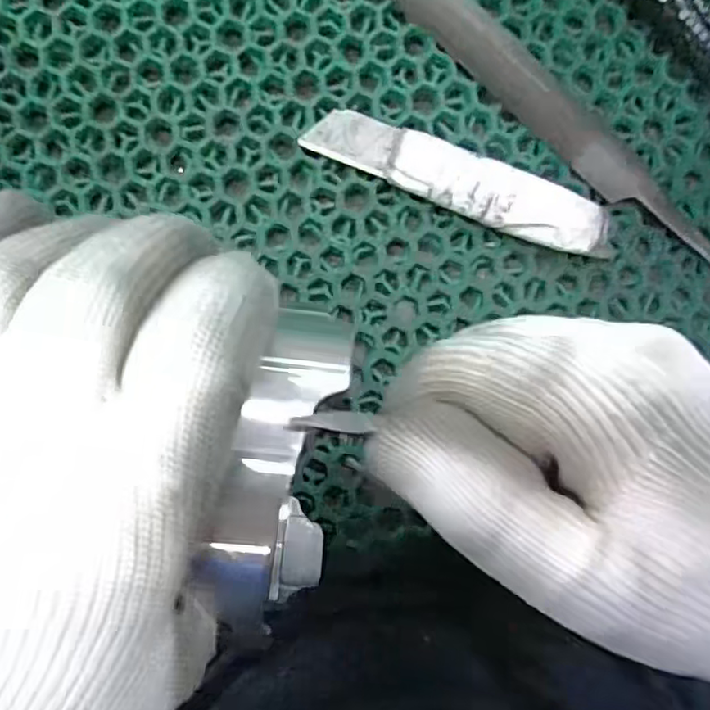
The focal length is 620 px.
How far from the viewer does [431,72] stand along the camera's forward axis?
23.4 cm

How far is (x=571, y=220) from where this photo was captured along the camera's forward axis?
224 millimetres

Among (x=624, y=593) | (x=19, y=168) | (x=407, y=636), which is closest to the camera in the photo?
(x=624, y=593)

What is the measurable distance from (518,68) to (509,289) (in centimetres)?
7.9

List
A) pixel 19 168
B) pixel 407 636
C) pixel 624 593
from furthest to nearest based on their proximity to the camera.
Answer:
pixel 407 636 > pixel 19 168 > pixel 624 593

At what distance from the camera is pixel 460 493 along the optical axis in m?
0.126

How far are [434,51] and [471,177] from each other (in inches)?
1.97

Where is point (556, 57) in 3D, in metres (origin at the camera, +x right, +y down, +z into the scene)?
(0.073, -0.106, 0.236)

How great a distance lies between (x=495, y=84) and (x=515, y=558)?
177 mm

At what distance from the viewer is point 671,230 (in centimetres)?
23.1

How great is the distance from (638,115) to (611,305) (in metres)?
0.071

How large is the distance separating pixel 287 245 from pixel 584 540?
146mm

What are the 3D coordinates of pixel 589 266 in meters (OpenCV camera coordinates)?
(0.085, -0.031, 0.232)

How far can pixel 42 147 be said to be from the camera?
0.222 m

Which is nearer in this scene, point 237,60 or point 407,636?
point 237,60

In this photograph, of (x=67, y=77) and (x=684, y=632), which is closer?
(x=684, y=632)

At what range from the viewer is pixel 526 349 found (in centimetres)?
13.4

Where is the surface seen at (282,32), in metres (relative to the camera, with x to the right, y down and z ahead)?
(-0.026, -0.113, 0.232)

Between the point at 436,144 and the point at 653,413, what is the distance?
0.444 ft

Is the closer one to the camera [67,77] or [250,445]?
[250,445]

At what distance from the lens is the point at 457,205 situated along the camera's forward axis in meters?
0.224

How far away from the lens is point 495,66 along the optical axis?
234 mm

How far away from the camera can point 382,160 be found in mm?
225
